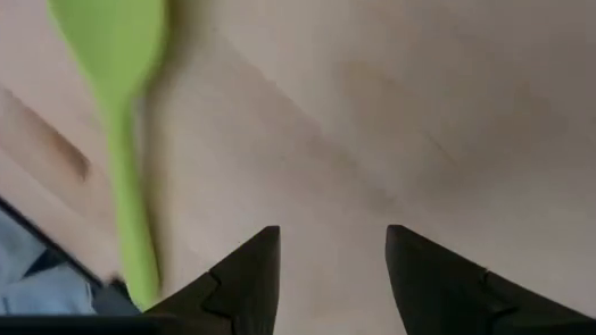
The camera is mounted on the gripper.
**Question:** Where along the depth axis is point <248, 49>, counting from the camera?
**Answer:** 0.115 m.

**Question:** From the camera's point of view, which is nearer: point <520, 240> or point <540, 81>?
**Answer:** Point <540, 81>.

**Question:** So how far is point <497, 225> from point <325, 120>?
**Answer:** 0.060 m.

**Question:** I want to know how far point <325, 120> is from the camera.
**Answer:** 0.116 m.

